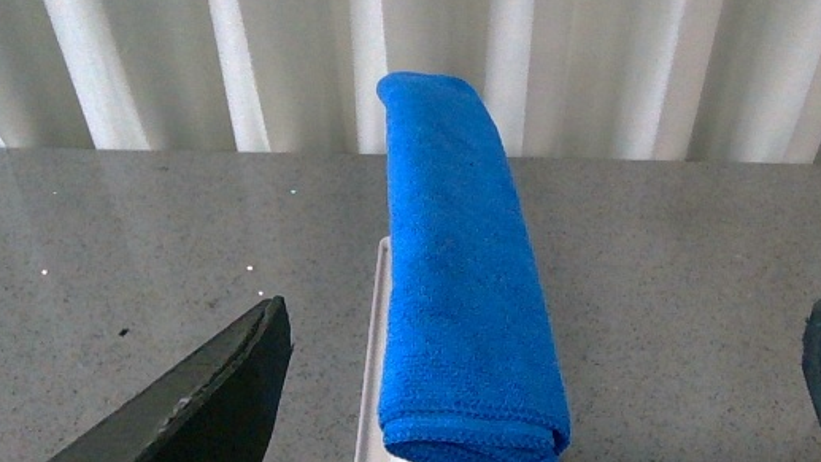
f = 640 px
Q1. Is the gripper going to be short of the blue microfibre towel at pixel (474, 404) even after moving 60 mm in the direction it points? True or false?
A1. True.

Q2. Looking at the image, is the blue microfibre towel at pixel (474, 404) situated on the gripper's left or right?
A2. Left.

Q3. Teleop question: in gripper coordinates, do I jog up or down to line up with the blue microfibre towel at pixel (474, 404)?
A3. Down.

